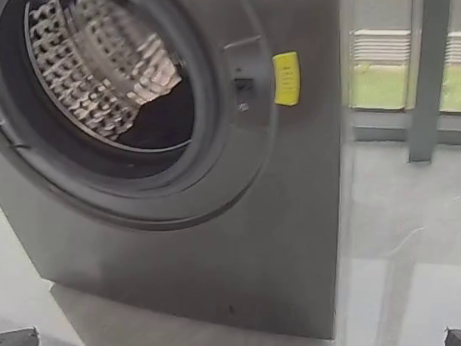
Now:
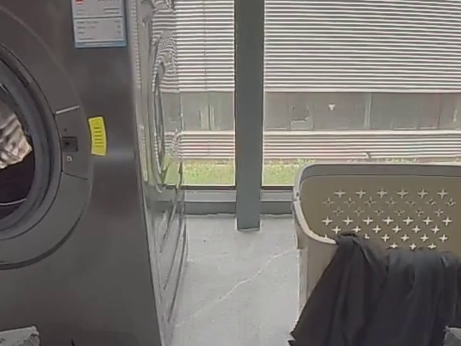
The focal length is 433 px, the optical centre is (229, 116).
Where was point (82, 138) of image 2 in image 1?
[264, 81]
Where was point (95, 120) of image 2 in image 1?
[284, 57]
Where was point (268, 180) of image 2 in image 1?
[441, 104]
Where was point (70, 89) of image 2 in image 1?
[244, 12]
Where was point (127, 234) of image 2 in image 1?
[314, 190]
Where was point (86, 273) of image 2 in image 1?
[256, 239]
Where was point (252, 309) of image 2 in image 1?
[430, 265]
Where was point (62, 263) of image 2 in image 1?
[226, 226]
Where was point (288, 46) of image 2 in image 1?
out of view
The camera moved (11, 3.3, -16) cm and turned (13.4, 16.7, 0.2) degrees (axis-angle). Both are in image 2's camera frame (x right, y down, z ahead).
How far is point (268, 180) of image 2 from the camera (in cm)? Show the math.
Match in image 1: (441, 104)
Lens distortion: too large to triangulate
Depth ≈ 130.9 cm
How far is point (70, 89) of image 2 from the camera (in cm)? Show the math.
Match in image 1: (244, 12)
Lens distortion: too large to triangulate
Depth ≈ 55.6 cm
